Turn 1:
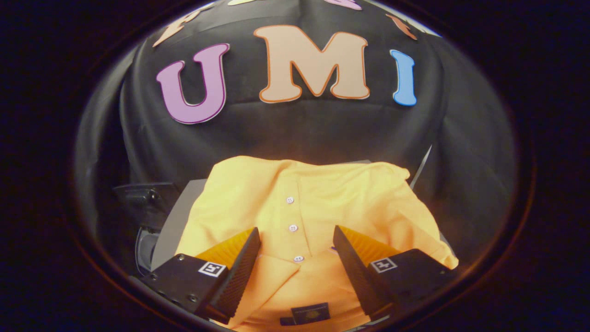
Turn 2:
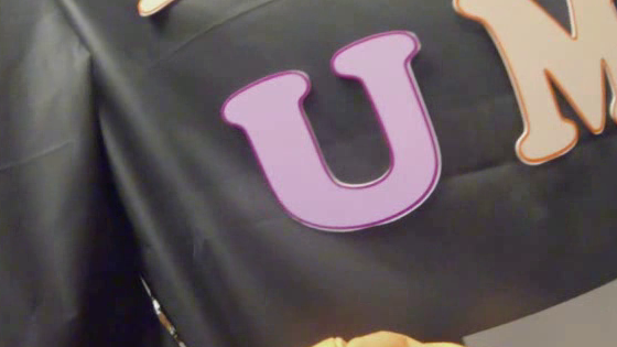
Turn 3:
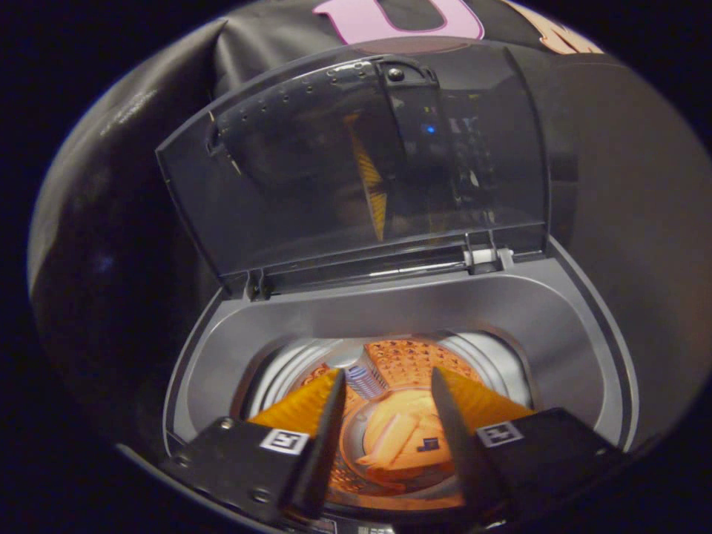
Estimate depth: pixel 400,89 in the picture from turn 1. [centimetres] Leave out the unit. 38.6
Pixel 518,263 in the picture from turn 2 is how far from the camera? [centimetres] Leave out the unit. 48.6
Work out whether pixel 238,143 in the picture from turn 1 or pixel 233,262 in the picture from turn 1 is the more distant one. pixel 238,143 in the picture from turn 1
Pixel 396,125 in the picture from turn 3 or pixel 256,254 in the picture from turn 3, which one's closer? pixel 396,125 in the picture from turn 3
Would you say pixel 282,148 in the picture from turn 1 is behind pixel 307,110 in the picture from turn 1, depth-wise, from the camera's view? Yes.
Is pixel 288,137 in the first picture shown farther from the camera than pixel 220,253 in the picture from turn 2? No.
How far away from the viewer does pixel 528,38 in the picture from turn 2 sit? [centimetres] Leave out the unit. 41.9
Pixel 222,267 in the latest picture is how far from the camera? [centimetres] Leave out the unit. 24.4
